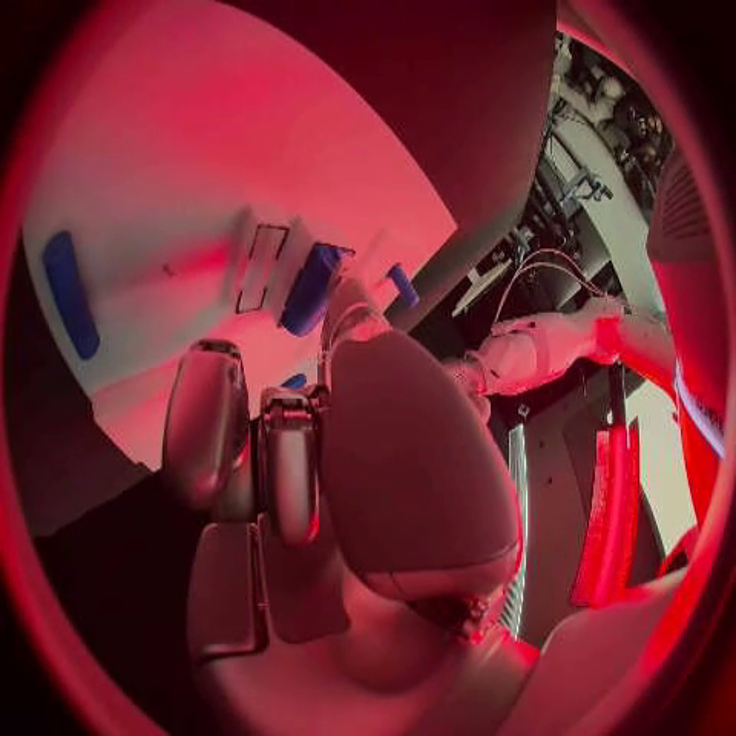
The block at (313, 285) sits 12.6 centimeters from the camera.
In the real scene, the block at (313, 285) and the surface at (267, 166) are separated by 6.4 centimeters, point to point.
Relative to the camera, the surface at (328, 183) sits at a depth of 10.2 centimeters.
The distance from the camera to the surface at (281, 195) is 9.0 centimeters.
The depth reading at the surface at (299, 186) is 9.3 centimeters.
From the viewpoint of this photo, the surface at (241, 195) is 7.6 centimeters away.
